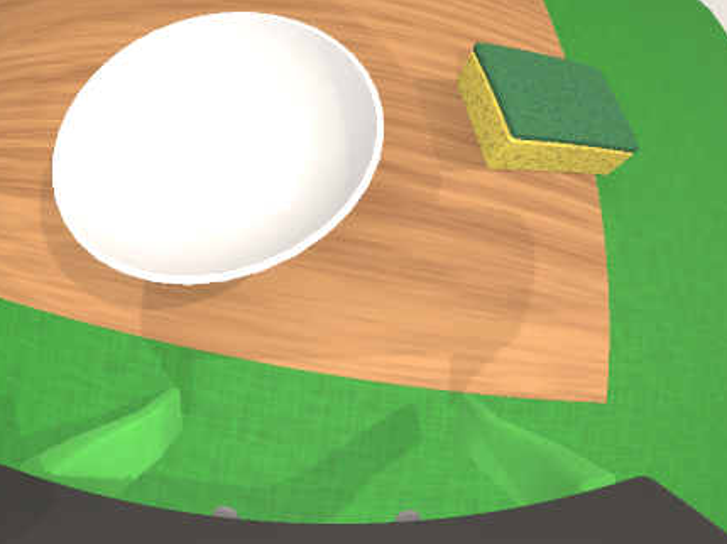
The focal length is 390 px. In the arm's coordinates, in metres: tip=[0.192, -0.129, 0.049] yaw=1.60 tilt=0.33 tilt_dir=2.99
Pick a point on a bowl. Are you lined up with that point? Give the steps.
Bowl: at (217, 147)
Spot straight below the gripper: (316, 415)
Error right in the picture ≈ -0.052 m
Error up in the picture ≈ 0.125 m
Picture right, in the arm's axes = (cos(yaw), sin(yaw)) = (cos(1.60), sin(1.60)) = (-0.029, 1.000)
Picture up, in the arm's axes = (-sin(yaw), cos(yaw)) = (-1.000, -0.029)
Move = error right · picture right + error up · picture up = -0.052 · (-0.029, 1.000) + 0.125 · (-1.000, -0.029) = (-0.123, -0.056) m
Target = tip + move = (0.192, -0.129) + (-0.123, -0.056) = (0.069, -0.185) m
Distance to move = √((-0.123)² + (-0.056)²) = 0.135 m
Lined up (within 0.02 m)? 0.135 ≥ 0.02, so no
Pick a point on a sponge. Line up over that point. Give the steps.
Sponge: at (543, 112)
Spot straight below the gripper: (316, 415)
Error right in the picture ≈ 0.112 m
Error up in the picture ≈ 0.143 m
Picture right, in the arm's axes = (cos(yaw), sin(yaw)) = (cos(1.60), sin(1.60)) = (-0.029, 1.000)
Picture up, in the arm's axes = (-sin(yaw), cos(yaw)) = (-1.000, -0.029)
Move = error right · picture right + error up · picture up = 0.112 · (-0.029, 1.000) + 0.143 · (-1.000, -0.029) = (-0.146, 0.108) m
Target = tip + move = (0.192, -0.129) + (-0.146, 0.108) = (0.046, -0.021) m
Distance to move = √((-0.146)² + 0.108²) = 0.182 m
Lined up already (within 0.02 m)? 0.182 ≥ 0.02, so no
